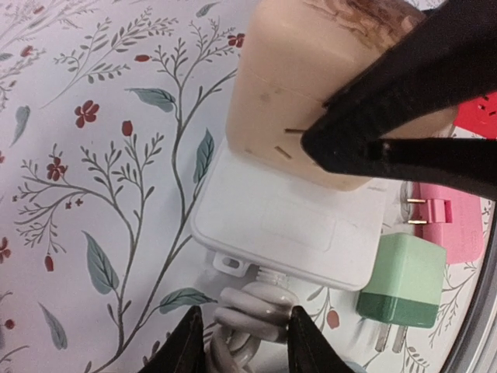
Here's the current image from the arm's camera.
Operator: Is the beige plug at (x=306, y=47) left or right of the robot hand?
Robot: right
